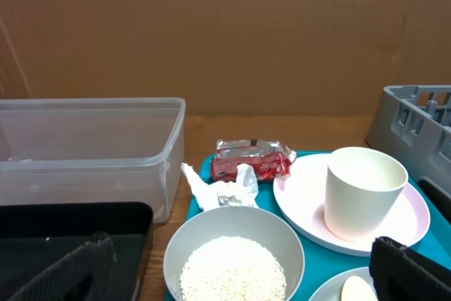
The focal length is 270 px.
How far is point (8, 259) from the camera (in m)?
0.282
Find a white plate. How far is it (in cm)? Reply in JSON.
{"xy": [301, 187], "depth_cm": 37.5}
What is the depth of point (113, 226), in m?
0.306
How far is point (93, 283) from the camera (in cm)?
8.3
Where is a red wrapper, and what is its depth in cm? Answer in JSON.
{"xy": [267, 155], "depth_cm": 36.9}
